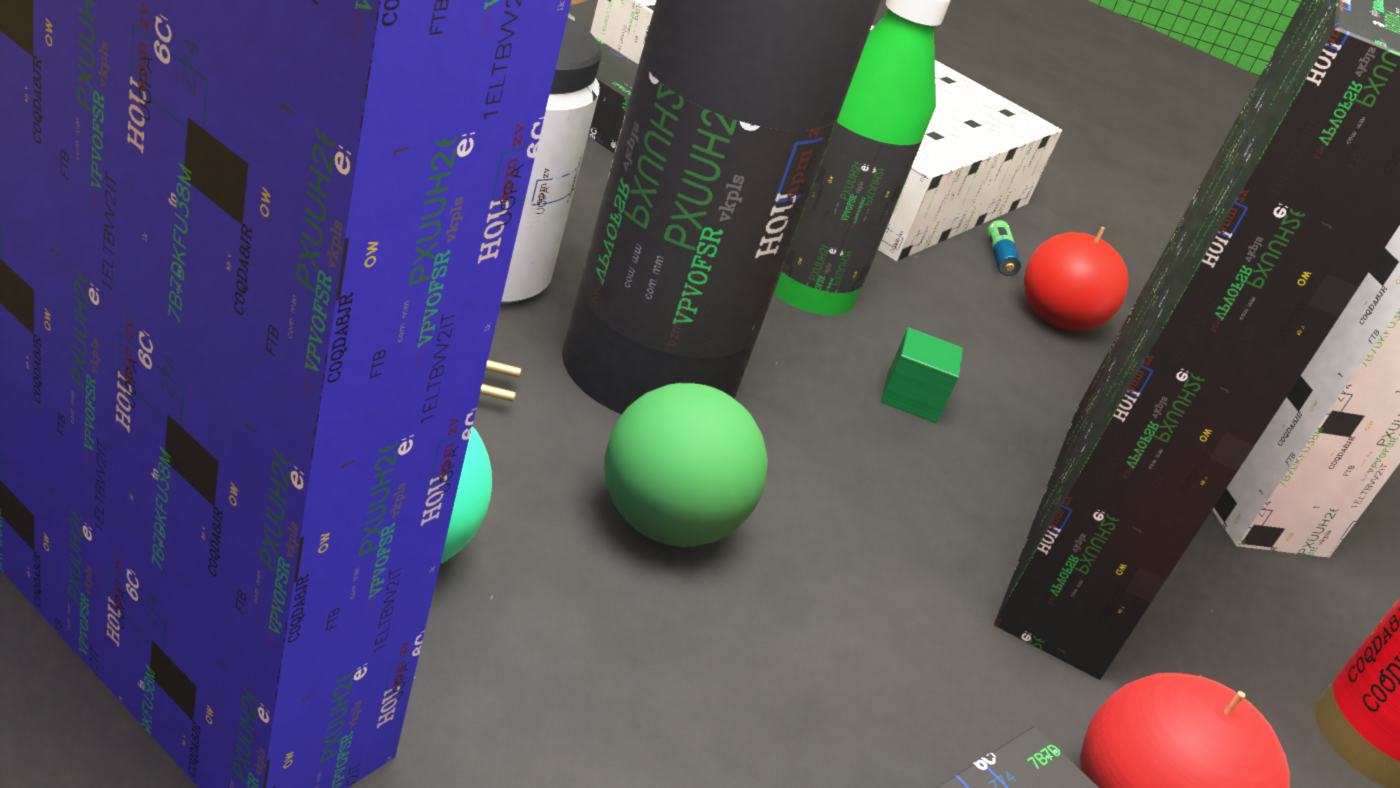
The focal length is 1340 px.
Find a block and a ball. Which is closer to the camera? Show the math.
Block: pixel (922, 375), depth ≈ 67.9 cm
Ball: pixel (685, 464), depth ≈ 51.6 cm
Compare the depths: 51.6 < 67.9
Closer: ball
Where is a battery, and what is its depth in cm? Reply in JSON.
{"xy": [1004, 248], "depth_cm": 85.8}
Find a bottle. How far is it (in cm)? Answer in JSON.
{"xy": [865, 161], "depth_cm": 69.6}
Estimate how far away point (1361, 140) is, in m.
0.434
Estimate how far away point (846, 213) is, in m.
0.713
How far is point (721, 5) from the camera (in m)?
0.515
